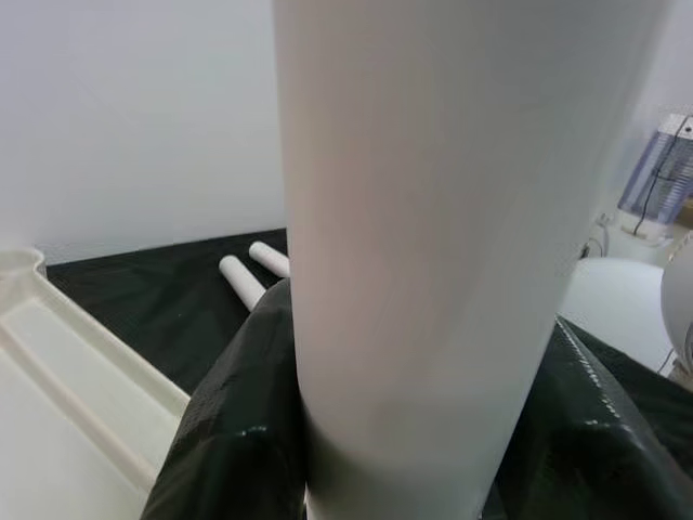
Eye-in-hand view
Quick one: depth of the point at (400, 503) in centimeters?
6.1 centimetres
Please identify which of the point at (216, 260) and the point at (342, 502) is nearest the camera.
the point at (342, 502)
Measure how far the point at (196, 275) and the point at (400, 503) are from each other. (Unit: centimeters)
49.4 centimetres
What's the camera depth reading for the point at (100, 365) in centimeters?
34.4 centimetres
